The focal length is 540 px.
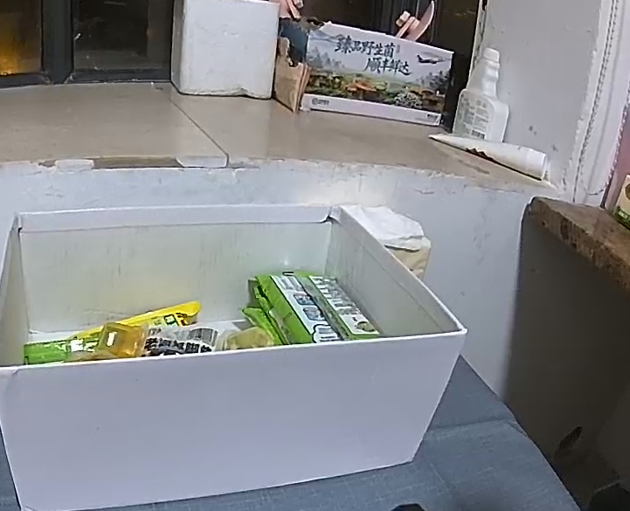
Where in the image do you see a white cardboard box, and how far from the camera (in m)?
(225, 431), 0.291 m

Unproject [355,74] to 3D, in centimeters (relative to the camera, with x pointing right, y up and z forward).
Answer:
(8.4, 31.4, 90.5)

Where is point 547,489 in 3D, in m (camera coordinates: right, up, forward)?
(0.208, -0.179, 0.394)

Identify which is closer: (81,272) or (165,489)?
(165,489)

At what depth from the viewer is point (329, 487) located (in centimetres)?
35.0

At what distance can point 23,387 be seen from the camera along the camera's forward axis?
0.740 feet

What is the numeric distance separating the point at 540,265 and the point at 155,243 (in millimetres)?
659

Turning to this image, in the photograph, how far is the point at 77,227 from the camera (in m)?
0.41

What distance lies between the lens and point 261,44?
0.88 metres

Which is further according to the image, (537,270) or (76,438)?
(537,270)

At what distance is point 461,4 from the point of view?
1019mm

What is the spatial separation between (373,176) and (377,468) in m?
0.37

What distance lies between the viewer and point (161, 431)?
0.27m

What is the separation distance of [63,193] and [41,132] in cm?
14.3

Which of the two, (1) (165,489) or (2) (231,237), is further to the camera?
(2) (231,237)

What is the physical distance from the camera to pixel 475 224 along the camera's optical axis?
2.453 feet

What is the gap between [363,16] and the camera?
1139 millimetres

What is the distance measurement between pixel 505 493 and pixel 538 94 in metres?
0.67
